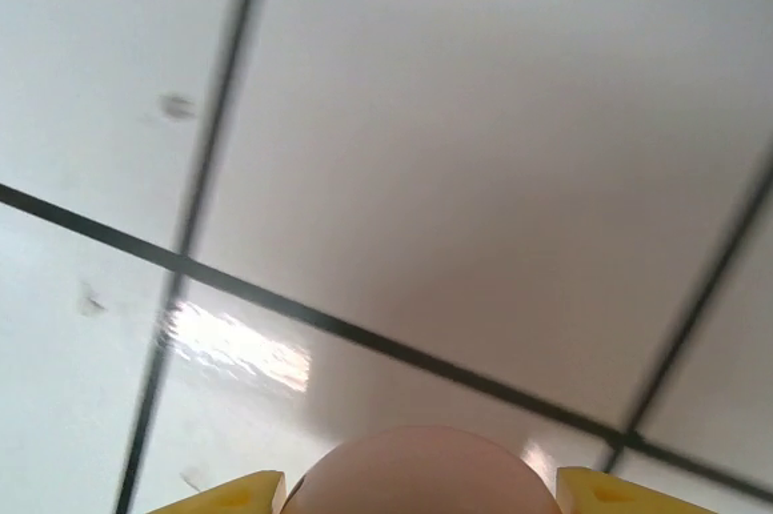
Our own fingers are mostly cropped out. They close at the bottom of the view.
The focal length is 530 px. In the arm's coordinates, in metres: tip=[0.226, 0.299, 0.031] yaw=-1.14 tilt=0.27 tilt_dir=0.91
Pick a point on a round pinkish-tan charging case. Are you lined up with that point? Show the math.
Round pinkish-tan charging case: at (423, 508)
Spot straight below the gripper: (421, 500)
Gap right in the image ≈ 0.002 m
Gap up in the image ≈ 0.007 m
Image right, in the arm's axes = (cos(yaw), sin(yaw)) = (cos(-1.14), sin(-1.14)) = (0.418, -0.909)
Image up, in the arm's axes = (-sin(yaw), cos(yaw)) = (0.909, 0.418)
Move = gap right × image right + gap up × image up = 0.002 × (0.418, -0.909) + 0.007 × (0.909, 0.418) = (0.007, 0.001) m
New position = tip + move = (0.226, 0.299) + (0.007, 0.001) = (0.233, 0.300) m
Distance to move = √(0.007² + 0.001²) = 0.007 m
Lined up (within 0.02 m)? 0.007 < 0.02, so yes
